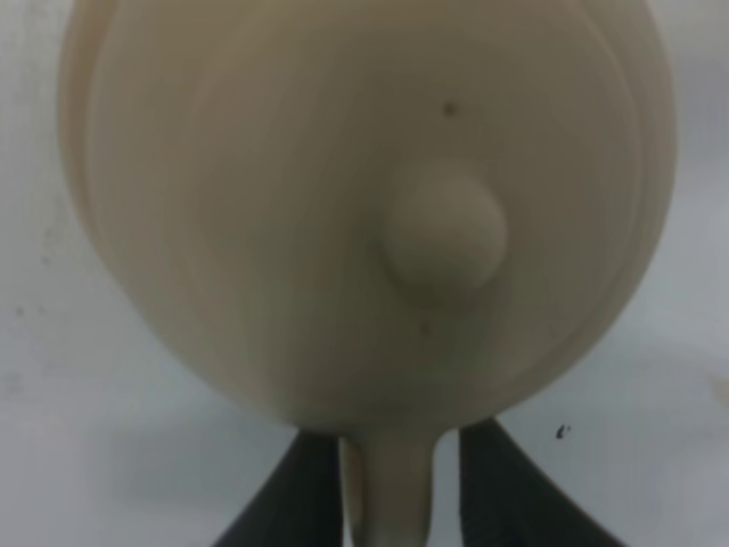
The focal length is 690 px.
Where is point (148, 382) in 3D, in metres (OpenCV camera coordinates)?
(-0.053, 0.026, 0.169)

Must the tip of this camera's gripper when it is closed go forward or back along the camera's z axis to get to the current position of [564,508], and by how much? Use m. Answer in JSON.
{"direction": "back", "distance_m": 0.034}

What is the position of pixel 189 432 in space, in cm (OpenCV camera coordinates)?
(-4.4, 4.0, 17.5)

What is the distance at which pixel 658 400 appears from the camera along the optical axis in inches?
7.83

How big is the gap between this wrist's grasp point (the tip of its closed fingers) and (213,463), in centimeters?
7.4

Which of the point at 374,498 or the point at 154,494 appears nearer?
the point at 374,498

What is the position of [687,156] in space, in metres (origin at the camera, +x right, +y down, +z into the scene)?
(0.080, -0.030, 0.176)

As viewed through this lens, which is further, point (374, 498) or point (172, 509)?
point (172, 509)

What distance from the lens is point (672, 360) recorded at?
0.20 m

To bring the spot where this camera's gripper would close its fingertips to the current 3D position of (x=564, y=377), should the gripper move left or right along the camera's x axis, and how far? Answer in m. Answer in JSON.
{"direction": "right", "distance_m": 0.051}

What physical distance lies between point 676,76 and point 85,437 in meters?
0.17

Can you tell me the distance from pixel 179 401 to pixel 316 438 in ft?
0.25

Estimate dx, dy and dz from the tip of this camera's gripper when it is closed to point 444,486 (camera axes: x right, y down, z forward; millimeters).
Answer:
(19, 29, 76)

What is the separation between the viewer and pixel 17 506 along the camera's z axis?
172 millimetres

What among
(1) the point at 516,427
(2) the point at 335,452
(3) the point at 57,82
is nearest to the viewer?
(2) the point at 335,452

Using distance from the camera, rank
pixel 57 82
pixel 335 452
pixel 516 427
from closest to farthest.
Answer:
pixel 335 452 < pixel 57 82 < pixel 516 427

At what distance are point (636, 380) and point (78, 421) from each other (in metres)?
0.15

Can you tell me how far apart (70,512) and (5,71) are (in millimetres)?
106

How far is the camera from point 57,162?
0.15m

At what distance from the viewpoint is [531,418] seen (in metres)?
0.19

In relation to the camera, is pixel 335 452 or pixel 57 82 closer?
pixel 335 452

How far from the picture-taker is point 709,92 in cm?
17.1

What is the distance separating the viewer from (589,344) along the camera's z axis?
0.19m

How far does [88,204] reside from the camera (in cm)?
15.1

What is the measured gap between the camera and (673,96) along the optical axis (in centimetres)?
16.9

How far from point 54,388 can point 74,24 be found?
82 mm
